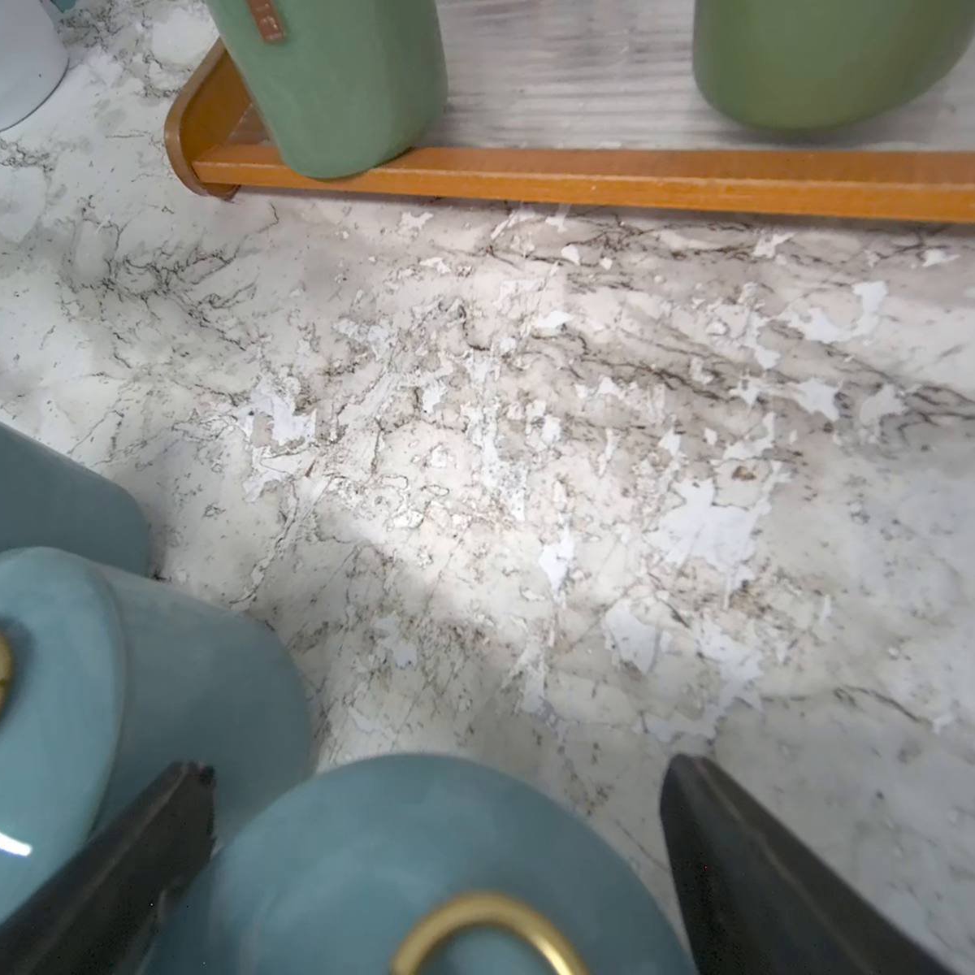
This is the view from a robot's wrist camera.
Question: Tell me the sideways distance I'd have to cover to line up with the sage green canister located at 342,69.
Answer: 3.0 centimetres left or so.

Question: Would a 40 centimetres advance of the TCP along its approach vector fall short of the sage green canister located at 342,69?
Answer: nope

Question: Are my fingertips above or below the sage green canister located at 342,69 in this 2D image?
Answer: In the 2D image, the fingertips are below the sage green canister located at 342,69.

